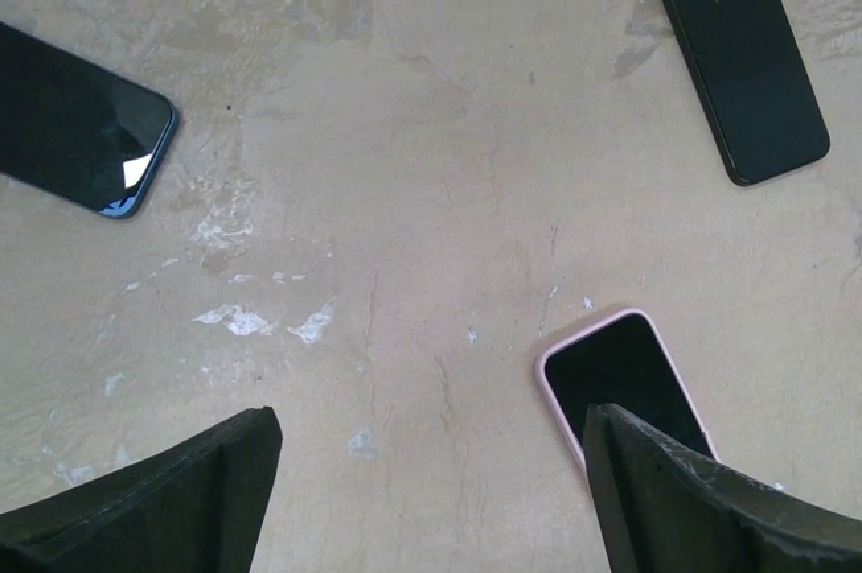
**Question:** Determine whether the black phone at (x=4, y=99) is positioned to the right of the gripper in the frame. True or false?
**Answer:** False

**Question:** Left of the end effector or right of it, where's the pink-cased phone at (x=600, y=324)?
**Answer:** Right

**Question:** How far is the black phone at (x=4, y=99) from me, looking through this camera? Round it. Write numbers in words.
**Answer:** Twenty-nine centimetres

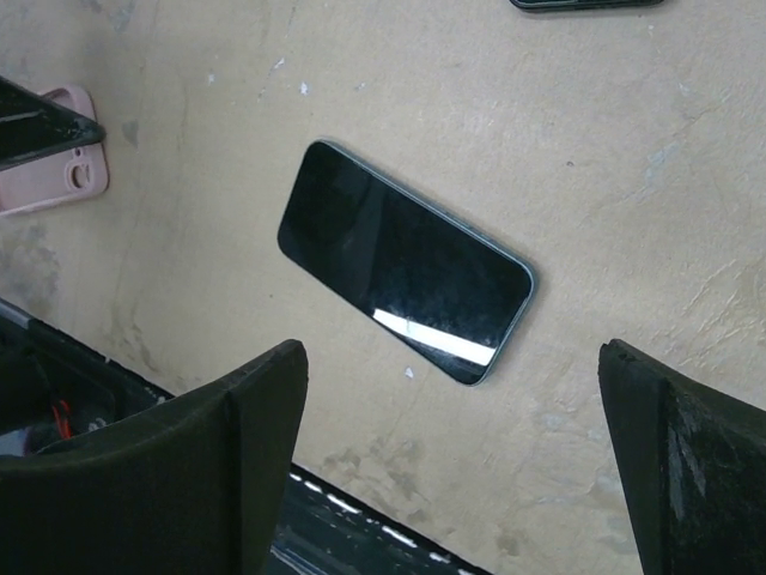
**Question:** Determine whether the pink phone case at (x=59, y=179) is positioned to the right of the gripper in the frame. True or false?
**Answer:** False

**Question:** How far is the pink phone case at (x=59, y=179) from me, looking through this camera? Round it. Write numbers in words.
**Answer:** Thirty-nine centimetres

